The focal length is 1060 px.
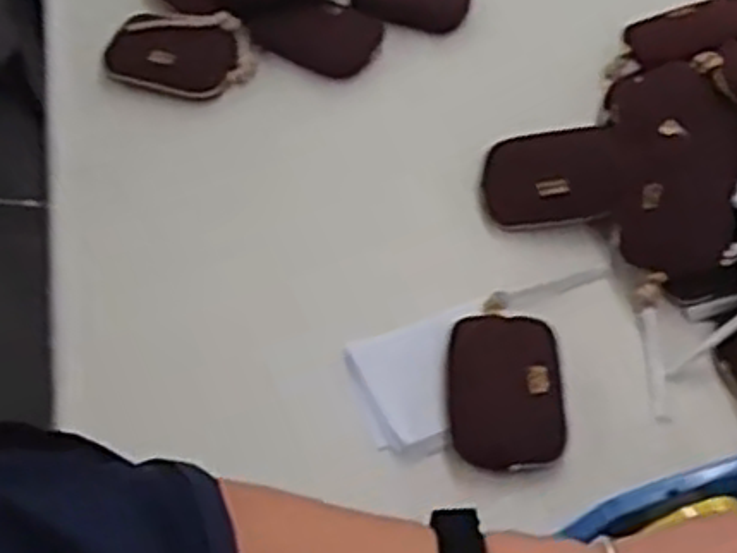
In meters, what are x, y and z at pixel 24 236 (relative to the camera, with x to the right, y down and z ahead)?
(-0.631, -0.075, 1.975)

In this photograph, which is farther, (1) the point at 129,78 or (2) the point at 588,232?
(1) the point at 129,78

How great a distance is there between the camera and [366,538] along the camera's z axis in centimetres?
44.2

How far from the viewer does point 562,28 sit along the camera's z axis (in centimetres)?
101.2

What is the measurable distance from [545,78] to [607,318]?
0.253 m

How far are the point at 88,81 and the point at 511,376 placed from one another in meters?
0.493

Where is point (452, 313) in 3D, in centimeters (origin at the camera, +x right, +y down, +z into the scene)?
(6.3, 2.7, 79.2)

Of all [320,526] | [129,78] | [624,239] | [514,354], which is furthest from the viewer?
[129,78]

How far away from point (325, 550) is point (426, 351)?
344 millimetres

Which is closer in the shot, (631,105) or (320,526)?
(320,526)

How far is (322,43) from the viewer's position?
1002 millimetres

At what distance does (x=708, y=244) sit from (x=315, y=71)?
1.319 feet

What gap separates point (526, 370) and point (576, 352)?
0.079 meters

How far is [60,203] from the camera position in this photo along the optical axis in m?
0.894

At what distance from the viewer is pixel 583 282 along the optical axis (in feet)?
2.756

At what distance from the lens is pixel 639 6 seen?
3.349 ft

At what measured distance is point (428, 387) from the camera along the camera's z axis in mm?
760

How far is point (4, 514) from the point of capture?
13.95 inches

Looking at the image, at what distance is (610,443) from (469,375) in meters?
0.111

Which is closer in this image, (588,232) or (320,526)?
(320,526)

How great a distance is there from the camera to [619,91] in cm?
92.4

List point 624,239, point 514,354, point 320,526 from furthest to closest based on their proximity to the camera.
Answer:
point 624,239 → point 514,354 → point 320,526

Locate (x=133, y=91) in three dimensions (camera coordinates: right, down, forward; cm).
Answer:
(-21.3, -16.8, 96.7)
